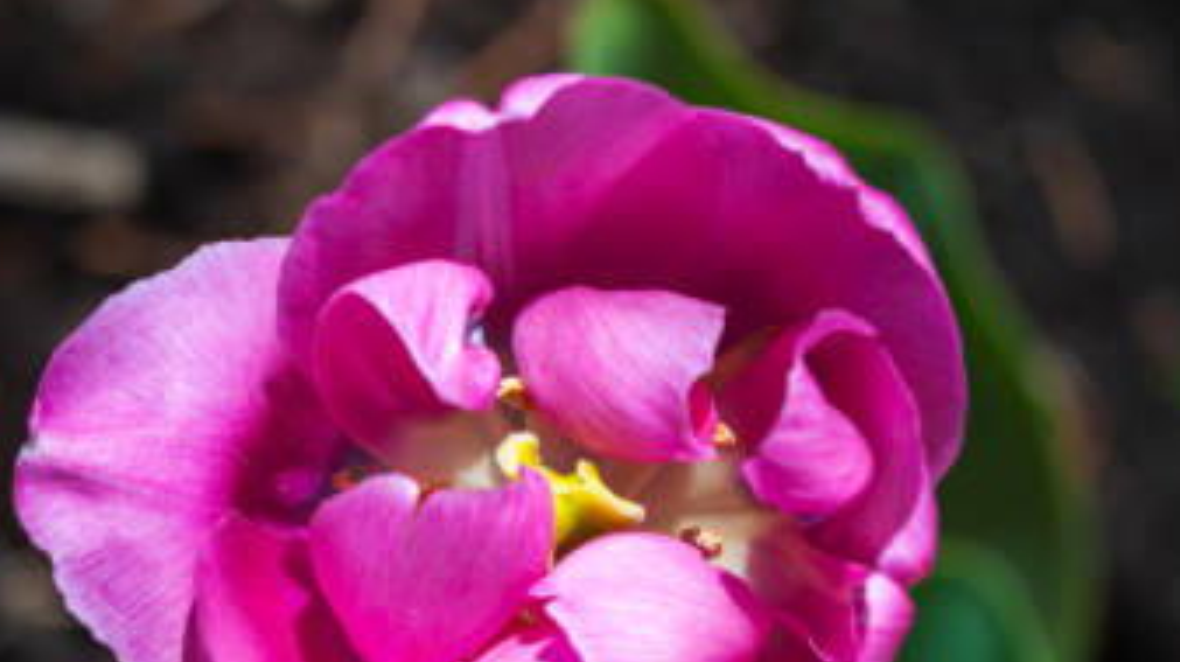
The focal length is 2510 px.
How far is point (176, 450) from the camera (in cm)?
18.8
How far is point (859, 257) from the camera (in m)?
0.191
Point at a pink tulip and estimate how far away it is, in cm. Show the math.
Position in the image: (519, 478)
Opposite edges: (64, 590), (961, 373)
Size in pixels = sqrt((961 - 64)^2 + (590 - 373)^2) = 923 px
Physical size ≈ 7.0 cm
Distance from the camera = focal length * physical size / size in pixels = 2510 * 7.0 / 923 = 19.0 cm
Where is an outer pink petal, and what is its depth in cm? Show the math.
Position in the image: (639, 225)
Opposite edges: (351, 176), (933, 274)
Size in pixels = sqrt((933 - 351)^2 + (274 - 176)^2) = 590 px
Physical size ≈ 4.5 cm
Distance from the camera = focal length * physical size / size in pixels = 2510 * 4.5 / 590 = 19.1 cm
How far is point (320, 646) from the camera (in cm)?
19.5
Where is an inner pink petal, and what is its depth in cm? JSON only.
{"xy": [653, 635], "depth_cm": 18.8}
